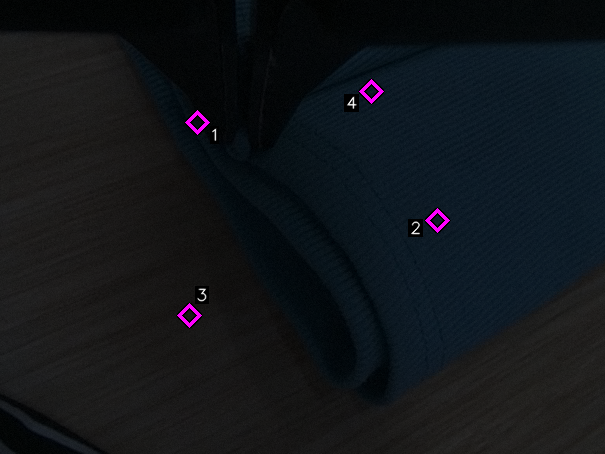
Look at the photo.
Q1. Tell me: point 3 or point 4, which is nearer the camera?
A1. Point 3

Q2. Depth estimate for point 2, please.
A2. Approx. 0.156 metres

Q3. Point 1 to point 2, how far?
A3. Approx. 0.064 metres

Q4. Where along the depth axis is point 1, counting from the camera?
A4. Approx. 0.145 metres

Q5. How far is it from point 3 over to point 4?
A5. Approx. 0.076 metres

